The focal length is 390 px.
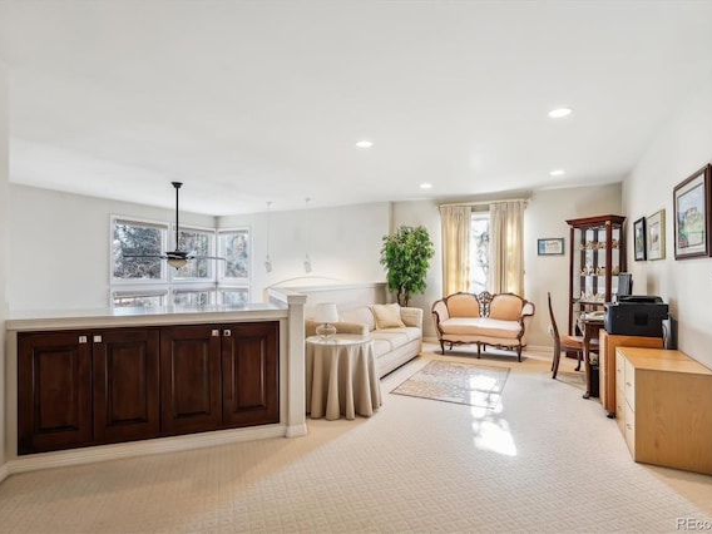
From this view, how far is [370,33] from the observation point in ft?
7.04

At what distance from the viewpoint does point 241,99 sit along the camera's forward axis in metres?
3.00

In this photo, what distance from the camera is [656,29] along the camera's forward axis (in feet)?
6.93

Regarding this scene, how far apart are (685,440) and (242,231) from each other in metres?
8.35

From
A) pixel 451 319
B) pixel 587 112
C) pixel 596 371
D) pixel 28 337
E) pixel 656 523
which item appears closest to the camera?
pixel 656 523

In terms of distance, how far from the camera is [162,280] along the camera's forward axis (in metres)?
7.88

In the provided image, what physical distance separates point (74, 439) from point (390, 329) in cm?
391

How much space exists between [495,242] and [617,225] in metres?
1.69

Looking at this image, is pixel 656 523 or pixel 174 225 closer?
pixel 656 523

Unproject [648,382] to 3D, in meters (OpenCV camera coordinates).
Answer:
(1.93, 0.76, 2.59)

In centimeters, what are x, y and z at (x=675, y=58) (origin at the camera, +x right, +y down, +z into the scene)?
(196, -128, 240)

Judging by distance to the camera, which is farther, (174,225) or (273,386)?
(174,225)

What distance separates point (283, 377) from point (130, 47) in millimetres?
2442

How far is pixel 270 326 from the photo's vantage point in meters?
3.10

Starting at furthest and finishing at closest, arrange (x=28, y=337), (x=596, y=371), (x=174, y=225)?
(x=174, y=225) → (x=596, y=371) → (x=28, y=337)

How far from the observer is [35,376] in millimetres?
2571

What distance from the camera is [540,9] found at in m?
1.94

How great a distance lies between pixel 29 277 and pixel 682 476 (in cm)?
775

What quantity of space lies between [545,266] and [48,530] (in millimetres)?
6390

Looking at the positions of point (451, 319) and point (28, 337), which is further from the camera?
point (451, 319)

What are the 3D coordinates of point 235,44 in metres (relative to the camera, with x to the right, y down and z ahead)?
(-0.69, -1.28, 2.25)

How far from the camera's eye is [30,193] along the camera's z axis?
587 centimetres

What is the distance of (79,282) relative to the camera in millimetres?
6462
